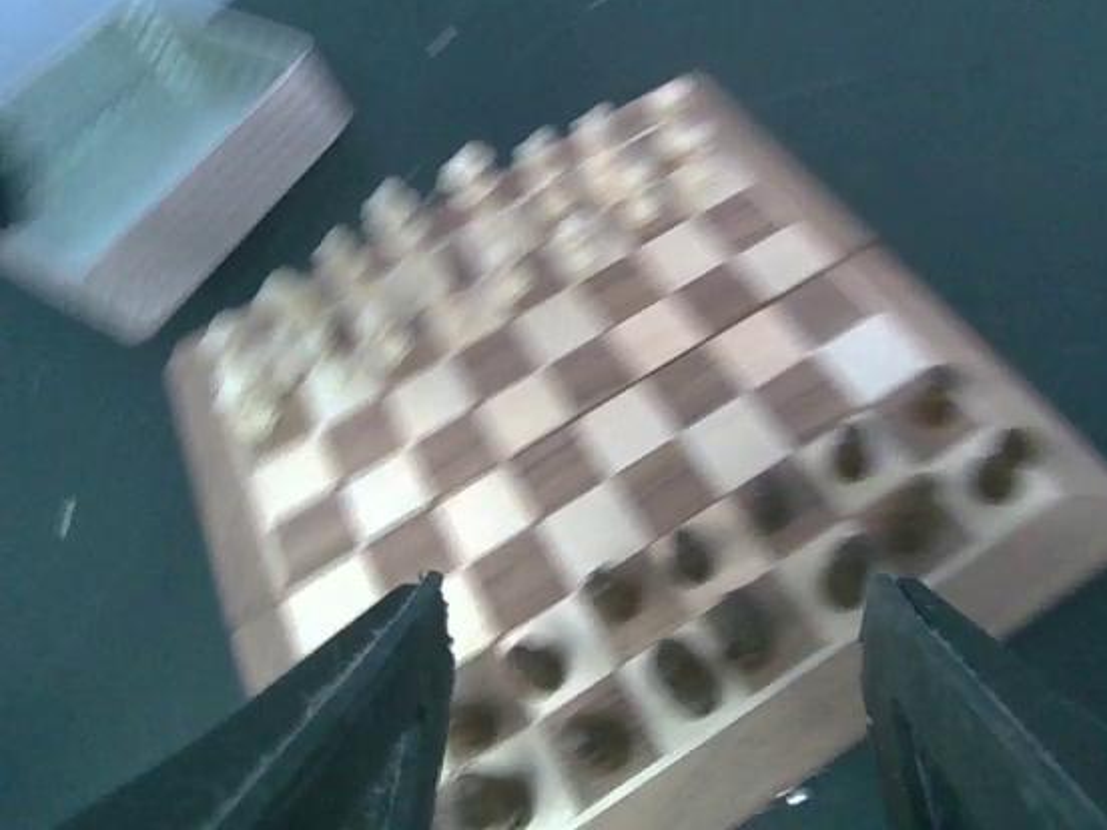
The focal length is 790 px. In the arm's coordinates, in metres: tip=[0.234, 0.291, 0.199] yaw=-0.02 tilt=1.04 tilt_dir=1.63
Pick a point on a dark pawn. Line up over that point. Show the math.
Dark pawn: at (692, 684)
Spot straight below the gripper: (733, 766)
Offset right in the image ~ -0.011 m
Offset up in the image ~ 0.024 m
Image right, in the arm's axes = (cos(yaw), sin(yaw)) = (cos(-0.02), sin(-0.02)) = (1.000, -0.020)
Image up, in the arm's axes = (-sin(yaw), cos(yaw)) = (0.020, 1.000)
Move = offset right * image right + offset up * image up = -0.011 * (1.000, -0.020) + 0.024 * (0.020, 1.000) = (-0.011, 0.024) m
Goal = tip + move = (0.234, 0.291) + (-0.011, 0.024) = (0.223, 0.315) m
Distance to move = sqrt((-0.011)**2 + 0.024**2) = 0.026 m
Already lined up (within 0.02 m)? 0.026 >= 0.02, so no
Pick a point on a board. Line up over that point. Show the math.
Board: at (678, 373)
Spot straight below the gripper: (733, 766)
Offset right in the image ~ -0.014 m
Offset up in the image ~ 0.138 m
Image right, in the arm's axes = (cos(yaw), sin(yaw)) = (cos(-0.02), sin(-0.02)) = (1.000, -0.020)
Image up, in the arm's axes = (-sin(yaw), cos(yaw)) = (0.020, 1.000)
Move = offset right * image right + offset up * image up = -0.014 * (1.000, -0.020) + 0.138 * (0.020, 1.000) = (-0.011, 0.138) m
Goal = tip + move = (0.234, 0.291) + (-0.011, 0.138) = (0.223, 0.429) m
Distance to move = sqrt((-0.011)**2 + 0.138**2) = 0.138 m
Already lined up (within 0.02 m)? 0.138 >= 0.02, so no
